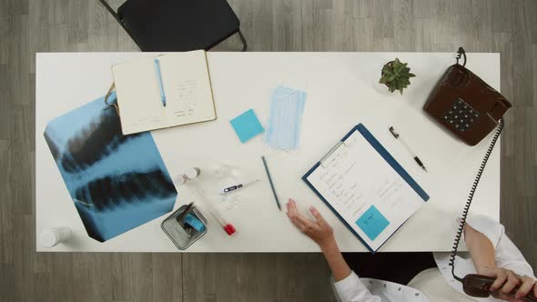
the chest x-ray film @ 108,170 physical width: 0.3 m
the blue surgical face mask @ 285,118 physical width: 0.1 m
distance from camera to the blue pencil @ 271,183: 1.3 m
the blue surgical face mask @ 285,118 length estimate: 0.2 m
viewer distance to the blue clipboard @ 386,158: 1.3 m
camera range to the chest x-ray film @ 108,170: 1.3 m
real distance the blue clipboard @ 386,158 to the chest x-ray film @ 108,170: 0.8 m
